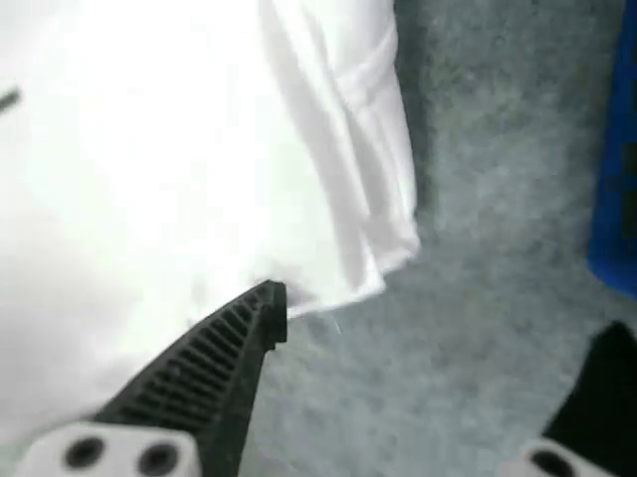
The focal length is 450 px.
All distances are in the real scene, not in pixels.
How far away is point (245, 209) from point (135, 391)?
61mm

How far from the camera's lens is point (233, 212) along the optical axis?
0.135 m

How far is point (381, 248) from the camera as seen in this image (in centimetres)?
13.8

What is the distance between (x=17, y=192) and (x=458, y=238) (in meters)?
0.132

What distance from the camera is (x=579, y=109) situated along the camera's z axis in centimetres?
11.5

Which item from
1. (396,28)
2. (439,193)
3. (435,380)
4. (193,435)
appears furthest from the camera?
(435,380)

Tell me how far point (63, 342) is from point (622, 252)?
0.182 m

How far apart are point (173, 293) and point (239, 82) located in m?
0.072

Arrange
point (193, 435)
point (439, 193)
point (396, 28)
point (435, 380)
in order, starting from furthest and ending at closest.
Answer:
point (435, 380) → point (439, 193) → point (396, 28) → point (193, 435)

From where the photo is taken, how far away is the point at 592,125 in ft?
0.381

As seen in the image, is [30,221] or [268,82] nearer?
[268,82]

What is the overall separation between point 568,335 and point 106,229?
153 millimetres

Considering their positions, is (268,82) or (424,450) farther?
(424,450)

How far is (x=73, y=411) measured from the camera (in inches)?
7.20

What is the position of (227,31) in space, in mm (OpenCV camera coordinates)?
(-21, -49, 110)

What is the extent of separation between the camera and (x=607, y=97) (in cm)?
11.3

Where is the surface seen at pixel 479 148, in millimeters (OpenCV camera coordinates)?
(45, -23, 121)

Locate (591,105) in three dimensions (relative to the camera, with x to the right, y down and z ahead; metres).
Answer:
(0.070, -0.032, 0.114)

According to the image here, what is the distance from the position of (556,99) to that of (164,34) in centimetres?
9.8

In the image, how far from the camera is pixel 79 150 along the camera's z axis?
127mm

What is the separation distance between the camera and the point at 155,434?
0.075 meters

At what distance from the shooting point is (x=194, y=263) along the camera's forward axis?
14.3 cm

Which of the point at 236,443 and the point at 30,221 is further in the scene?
the point at 30,221
